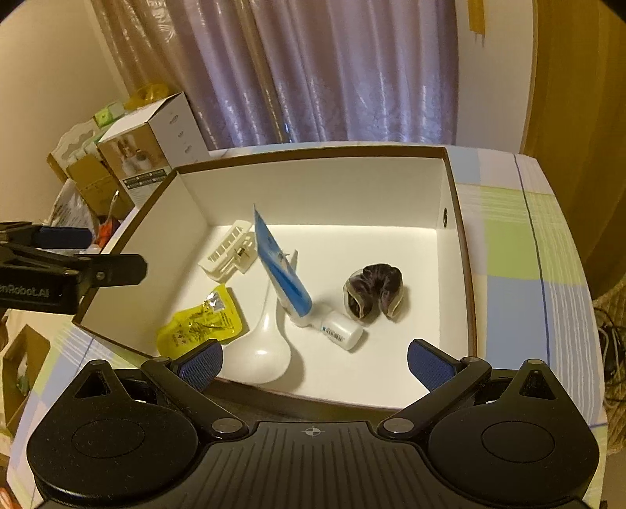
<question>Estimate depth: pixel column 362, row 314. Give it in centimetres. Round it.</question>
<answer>Roughly 27 centimetres</answer>
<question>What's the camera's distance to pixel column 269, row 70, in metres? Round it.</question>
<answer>Roughly 1.13 metres</answer>
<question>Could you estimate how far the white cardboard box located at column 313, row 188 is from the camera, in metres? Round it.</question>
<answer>Roughly 0.34 metres</answer>
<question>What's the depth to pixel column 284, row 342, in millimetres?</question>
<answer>Roughly 280 millimetres</answer>
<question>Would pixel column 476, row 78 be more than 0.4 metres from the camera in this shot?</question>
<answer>Yes</answer>
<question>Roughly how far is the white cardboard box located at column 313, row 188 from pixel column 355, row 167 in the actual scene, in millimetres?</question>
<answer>Roughly 60 millimetres</answer>
